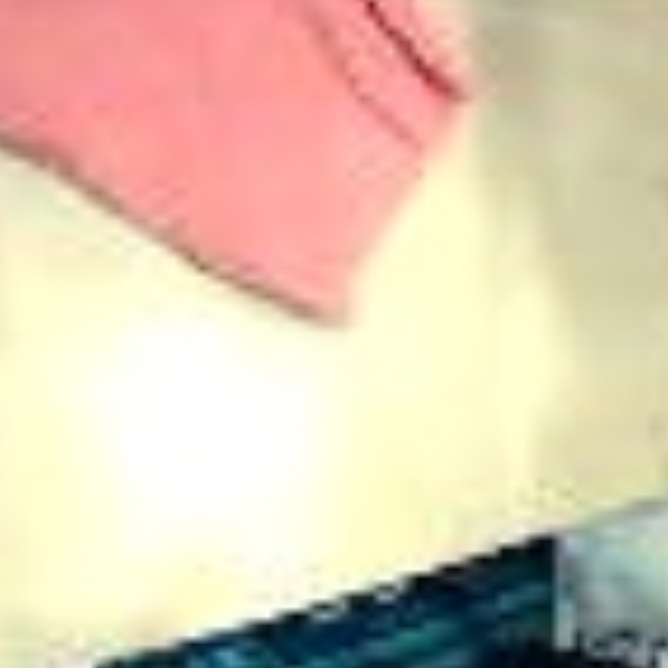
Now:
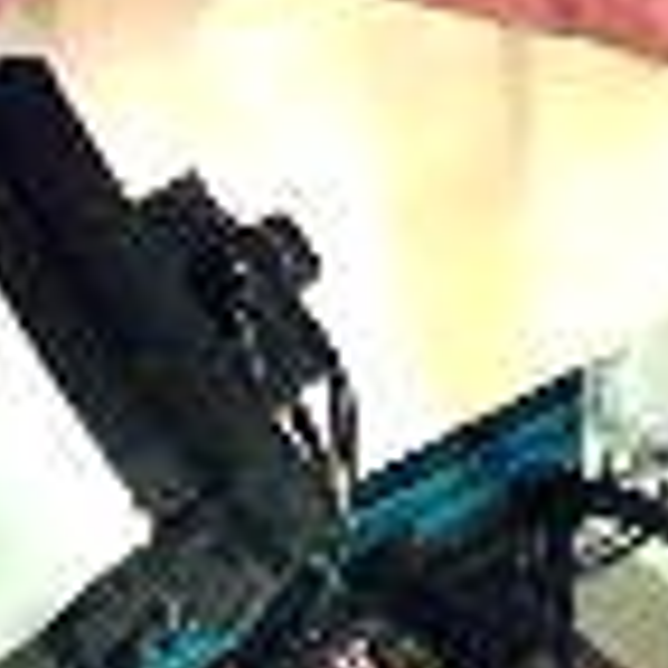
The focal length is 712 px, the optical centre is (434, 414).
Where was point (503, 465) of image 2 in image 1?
[481, 633]
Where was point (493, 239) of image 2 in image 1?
[492, 413]
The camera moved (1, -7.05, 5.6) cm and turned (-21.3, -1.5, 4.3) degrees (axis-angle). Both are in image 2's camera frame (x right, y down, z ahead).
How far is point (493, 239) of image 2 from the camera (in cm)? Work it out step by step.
In image 1: (492, 413)
Lens distortion: small
With the camera's turn undone = (492, 413) rotated by (21.3, 1.5, -4.3) degrees = (505, 129)
Disparity in y = 129 - 239 = -110 px
Pixels from centre = 129 - 414 = -285 px
Depth = (focal length * move down - pixels from centre * move ahead) / disparity = (712 * (-7.05) - (-285) * 5.6) / (-110) = (-5019.6 - (-1596)) / (-110) = -3423.6 / (-110) = 31.1 cm
